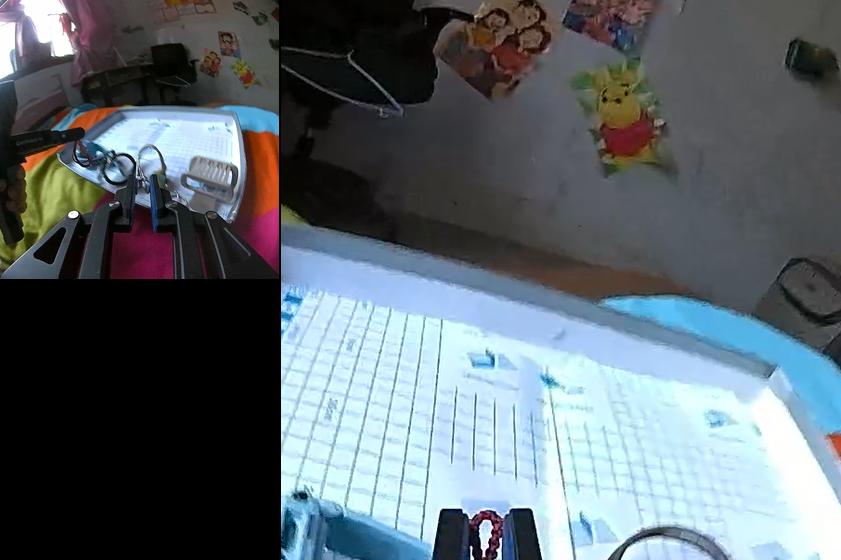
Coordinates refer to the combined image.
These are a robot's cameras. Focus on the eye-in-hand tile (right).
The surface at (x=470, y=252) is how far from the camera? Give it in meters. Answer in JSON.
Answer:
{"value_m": 1.90}
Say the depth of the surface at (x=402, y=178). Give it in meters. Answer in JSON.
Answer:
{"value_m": 1.91}
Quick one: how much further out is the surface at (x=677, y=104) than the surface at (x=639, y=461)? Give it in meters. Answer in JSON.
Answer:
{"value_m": 1.69}
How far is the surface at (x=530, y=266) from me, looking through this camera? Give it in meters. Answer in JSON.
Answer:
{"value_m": 2.01}
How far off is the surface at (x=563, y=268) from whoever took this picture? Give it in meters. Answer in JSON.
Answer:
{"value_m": 2.12}
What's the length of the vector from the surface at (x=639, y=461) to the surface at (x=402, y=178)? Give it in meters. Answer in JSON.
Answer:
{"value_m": 1.79}
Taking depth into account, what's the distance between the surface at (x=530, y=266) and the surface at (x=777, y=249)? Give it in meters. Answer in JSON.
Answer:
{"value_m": 1.05}
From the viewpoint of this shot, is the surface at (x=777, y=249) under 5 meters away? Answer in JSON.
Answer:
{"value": true}
